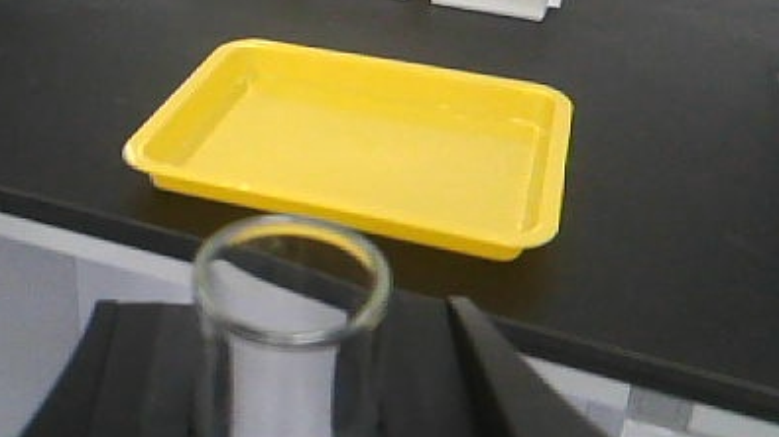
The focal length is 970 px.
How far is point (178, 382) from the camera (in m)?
0.100
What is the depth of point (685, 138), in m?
0.873
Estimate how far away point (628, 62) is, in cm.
101.6
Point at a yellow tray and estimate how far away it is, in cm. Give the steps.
Position in the image: (431, 156)
Edges: (158, 111), (564, 179)
Apparent size = sqrt((564 - 158)^2 + (179 - 111)^2) = 412 px
Actual size: about 33.3 cm
Distance from the camera = focal length * actual size / apparent size = 970 * 33.3 / 412 = 78.4 cm
